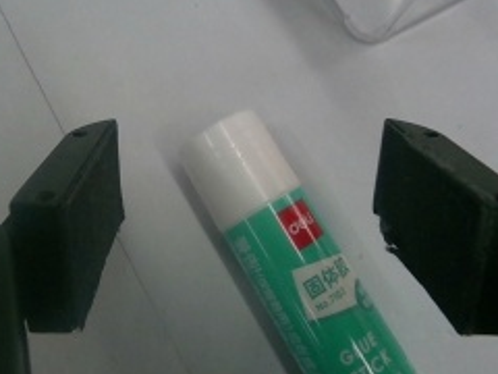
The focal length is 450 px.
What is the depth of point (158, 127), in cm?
14.5
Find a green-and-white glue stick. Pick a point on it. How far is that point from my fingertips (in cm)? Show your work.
Where the fingertips would meet: pixel (244, 152), depth: about 11.2 cm
Green-and-white glue stick: pixel (333, 329), depth: about 10.7 cm
Forward = object depth - fingertip depth = 10.7 - 11.2 = -0.5 cm
Right of the fingertips: about 2.1 cm
Down from the fingertips: about 4.2 cm
Total distance = sqrt(forward^2 + right^2 + down^2) = sqrt((-0.5)^2 + 2.1^2 + 4.2^2) = 4.7 cm
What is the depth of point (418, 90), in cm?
14.9
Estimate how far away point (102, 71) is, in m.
0.150
